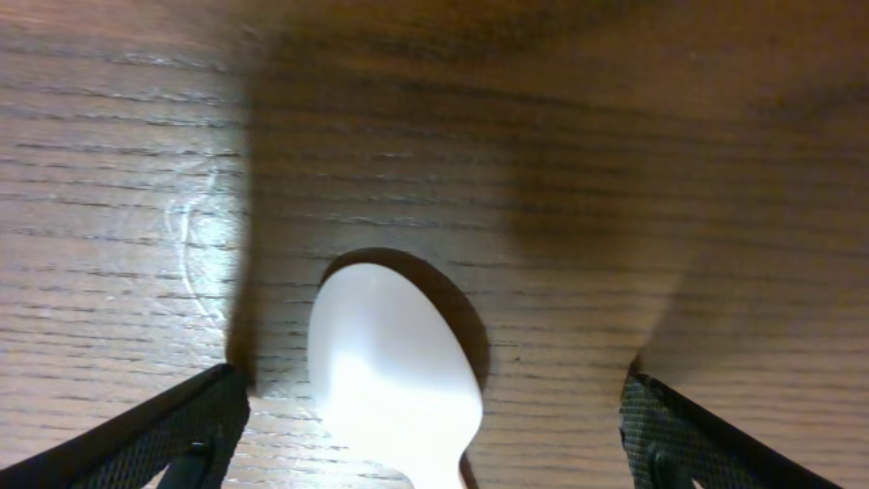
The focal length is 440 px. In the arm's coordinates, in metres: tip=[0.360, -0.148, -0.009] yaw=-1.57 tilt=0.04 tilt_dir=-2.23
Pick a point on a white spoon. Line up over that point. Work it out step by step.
White spoon: at (394, 382)
Going straight down, the gripper lands at: (429, 404)
Offset right in the picture ≈ -0.007 m
Offset up in the picture ≈ 0.007 m
Picture right, in the arm's axes = (cos(yaw), sin(yaw)) = (cos(-1.57), sin(-1.57)) = (0.001, -1.000)
Picture up, in the arm's axes = (-sin(yaw), cos(yaw)) = (1.000, 0.001)
Move = offset right × picture right + offset up × picture up = -0.007 × (0.001, -1.000) + 0.007 × (1.000, 0.001) = (0.007, 0.007) m
Goal = tip + move = (0.360, -0.148) + (0.007, 0.007) = (0.367, -0.141) m
Distance to move = √(0.007² + 0.007²) = 0.010 m
Lined up already (within 0.02 m)? 0.010 < 0.02, so yes
